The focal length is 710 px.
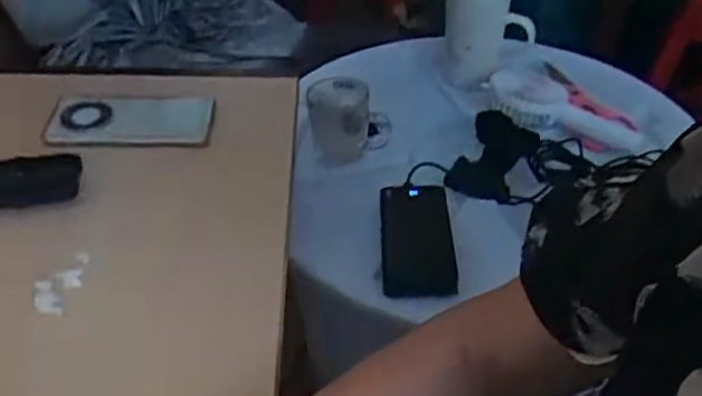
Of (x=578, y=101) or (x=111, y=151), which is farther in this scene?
(x=578, y=101)

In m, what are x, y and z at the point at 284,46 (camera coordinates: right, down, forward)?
(-0.130, -0.296, 1.382)

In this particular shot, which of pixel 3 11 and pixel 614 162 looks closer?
pixel 614 162

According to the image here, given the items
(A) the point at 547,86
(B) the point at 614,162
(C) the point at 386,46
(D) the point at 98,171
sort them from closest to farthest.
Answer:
(D) the point at 98,171, (B) the point at 614,162, (A) the point at 547,86, (C) the point at 386,46

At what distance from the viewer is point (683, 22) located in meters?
1.76

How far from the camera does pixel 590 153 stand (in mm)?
853

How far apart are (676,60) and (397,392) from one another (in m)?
1.59

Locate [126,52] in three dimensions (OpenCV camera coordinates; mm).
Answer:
(-413, -269, 1303)

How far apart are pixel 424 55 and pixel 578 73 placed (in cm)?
22.1

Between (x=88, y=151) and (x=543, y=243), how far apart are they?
0.46 meters

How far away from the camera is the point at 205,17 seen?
140.0 centimetres

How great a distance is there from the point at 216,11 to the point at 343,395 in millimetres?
1128

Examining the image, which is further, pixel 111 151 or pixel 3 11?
pixel 3 11

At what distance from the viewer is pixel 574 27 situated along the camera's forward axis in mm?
1719

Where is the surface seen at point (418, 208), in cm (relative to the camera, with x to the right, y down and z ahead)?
(7.6, 1.2, 79.7)

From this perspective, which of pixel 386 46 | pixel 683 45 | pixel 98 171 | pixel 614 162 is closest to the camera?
pixel 98 171

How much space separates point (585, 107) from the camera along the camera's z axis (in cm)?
94.4

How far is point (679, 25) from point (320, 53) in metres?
0.91

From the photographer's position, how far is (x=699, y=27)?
1745mm

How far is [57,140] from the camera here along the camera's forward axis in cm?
70.3

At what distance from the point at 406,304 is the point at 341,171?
0.24 meters

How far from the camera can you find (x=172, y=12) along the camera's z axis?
134.7 centimetres

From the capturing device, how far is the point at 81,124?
0.72 metres
